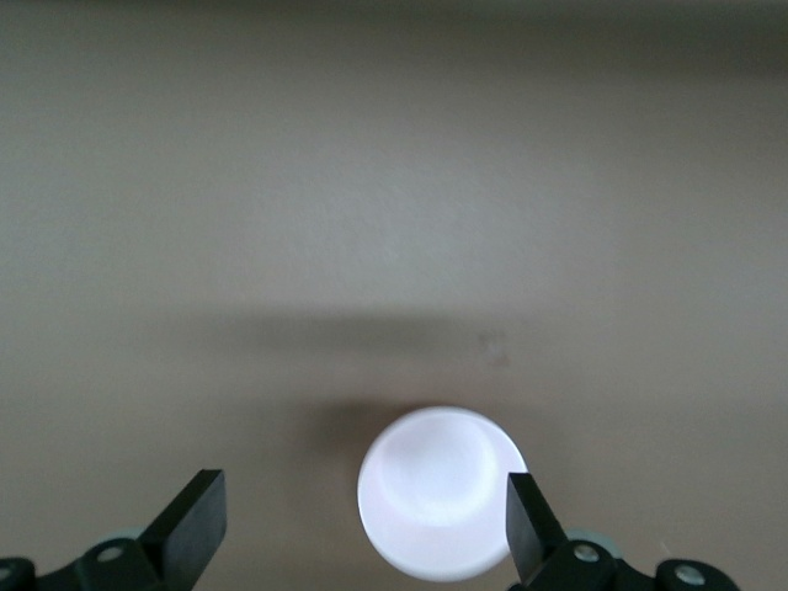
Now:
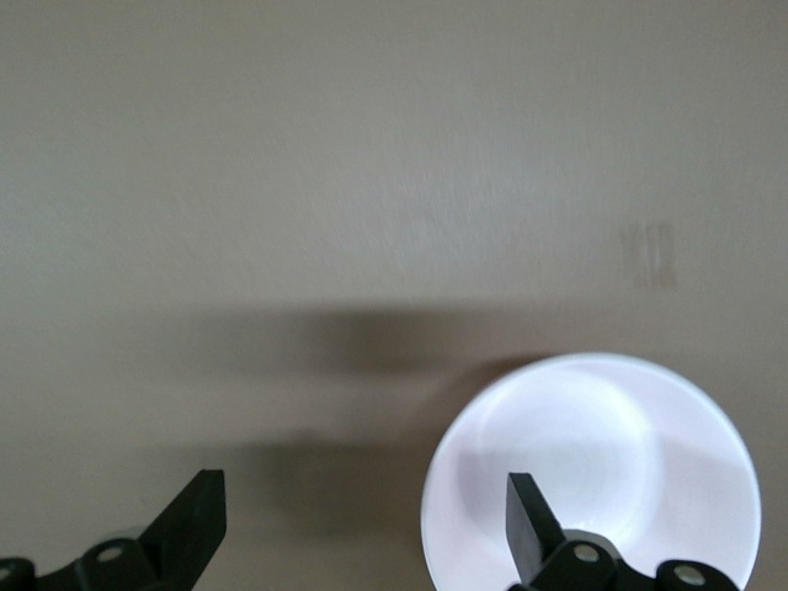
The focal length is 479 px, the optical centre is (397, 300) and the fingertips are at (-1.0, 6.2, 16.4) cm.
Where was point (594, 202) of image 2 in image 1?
[463, 317]
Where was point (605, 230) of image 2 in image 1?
[469, 333]
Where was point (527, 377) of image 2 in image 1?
[424, 417]
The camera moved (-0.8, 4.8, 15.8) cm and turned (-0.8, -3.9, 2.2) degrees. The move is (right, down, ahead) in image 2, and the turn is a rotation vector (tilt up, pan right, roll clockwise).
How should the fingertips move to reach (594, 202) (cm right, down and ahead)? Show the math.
Same point in image 1: (463, 317)
Lens distortion: small
Without the rotation = (463, 317) rotated by (0.8, 3.9, -2.2) degrees = (497, 307)
Disparity in y = 307 - 202 = 105 px
Pixels from centre = 307 - 300 = 7 px
Depth = (focal length · move down - pixels from centre · move ahead) / disparity = (479 · 4.8 - 7 · 15.8) / 105 = (2299.2 - 110.6) / 105 = 2188.6 / 105 = 20.8 cm
Right of the camera = (x - centre x) · depth / focal length = (594 - 397) · 20.8 / 479 = 8.6 cm
Down from the camera = (y - centre y) · depth / focal length = (202 - 300) · 20.8 / 479 = -4.3 cm
Offset = (right, down, depth) - fingertips = (8.6, -4.3, 20.8) - (-1.0, 6.2, 16.4) = (9.6, -10.5, 4.4) cm
Would the fingertips close on that exact spot? no
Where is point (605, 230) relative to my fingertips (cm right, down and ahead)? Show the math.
Same point in image 1: (469, 333)
Lens distortion: small
Without the rotation = (469, 333) rotated by (0.8, 3.9, -2.2) degrees = (504, 323)
Disparity in x = 504 - 605 = -101 px
Pixels from centre = 504 - 397 = 107 px
Depth = (focal length · move right - pixels from centre · move ahead) / disparity = (479 · (-0.8) - 107 · 15.8) / (-101) = (-383.2 - 1690.6) / (-101) = -2073.8 / (-101) = 20.5 cm
Right of the camera = (x - centre x) · depth / focal length = (605 - 397) · 20.5 / 479 = 8.9 cm
Down from the camera = (y - centre y) · depth / focal length = (230 - 300) · 20.5 / 479 = -3.0 cm
Offset = (right, down, depth) - fingertips = (8.9, -3.0, 20.5) - (-1.0, 6.2, 16.4) = (9.9, -9.2, 4.1) cm
Would the fingertips close on that exact spot? no
